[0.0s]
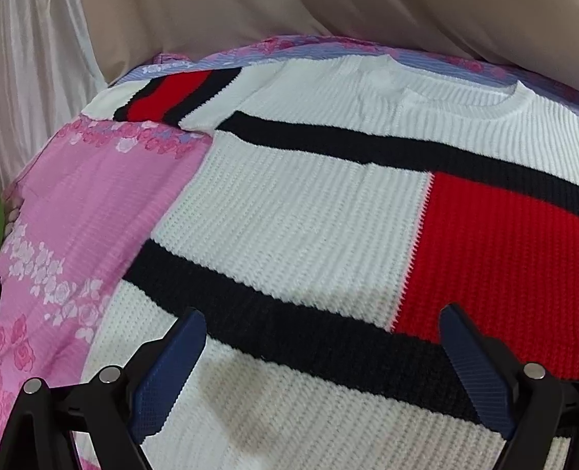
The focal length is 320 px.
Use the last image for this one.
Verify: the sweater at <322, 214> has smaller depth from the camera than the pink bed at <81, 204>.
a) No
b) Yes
b
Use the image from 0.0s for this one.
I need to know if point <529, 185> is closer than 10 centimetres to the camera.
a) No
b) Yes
a
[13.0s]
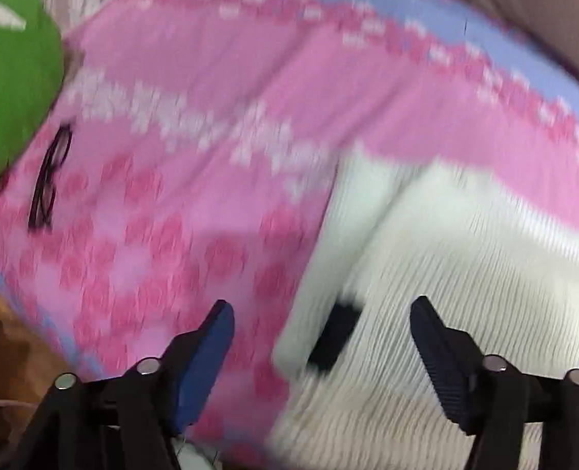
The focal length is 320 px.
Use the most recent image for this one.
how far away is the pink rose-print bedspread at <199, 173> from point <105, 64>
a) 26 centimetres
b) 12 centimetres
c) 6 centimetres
a
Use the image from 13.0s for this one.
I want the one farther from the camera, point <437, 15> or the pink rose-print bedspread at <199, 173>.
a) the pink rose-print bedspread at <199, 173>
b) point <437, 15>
b
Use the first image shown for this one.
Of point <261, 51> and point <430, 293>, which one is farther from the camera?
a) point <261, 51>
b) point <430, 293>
a
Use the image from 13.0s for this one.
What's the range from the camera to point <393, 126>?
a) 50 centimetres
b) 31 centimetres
b
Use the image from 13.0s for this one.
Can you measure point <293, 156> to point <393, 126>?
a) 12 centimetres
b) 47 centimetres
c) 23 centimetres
a
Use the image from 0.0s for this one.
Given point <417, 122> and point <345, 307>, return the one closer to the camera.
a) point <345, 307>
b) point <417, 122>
a
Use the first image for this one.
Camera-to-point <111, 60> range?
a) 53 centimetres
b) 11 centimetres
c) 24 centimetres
a
